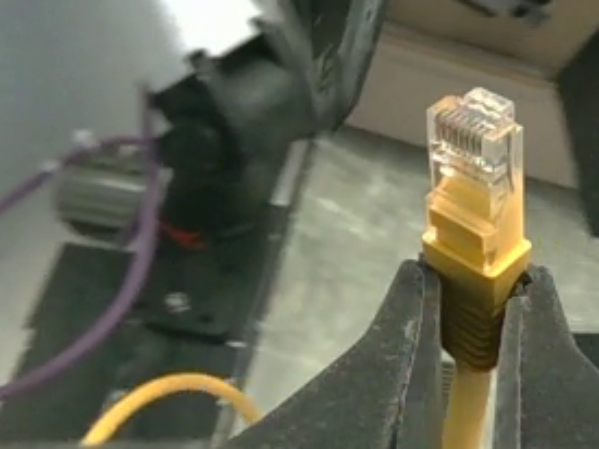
Is it the case that point <571, 288> lies farther from the camera than point <321, 11>? Return a boolean. -> true
which one is more distant point <528, 70> or point <356, 371> -> point <528, 70>
Any idea how far point <571, 288> is from point <528, 70>? -> 16.0cm
If I'm looking through this camera, how far away is point <77, 77>? -> 74.0cm
Report the depth value at point <107, 347>. -> 59.9cm
camera to point <184, 277> distance pls -> 62.7cm
Length of the straight line joining point <107, 347> and point <356, 371>? -> 51.4cm
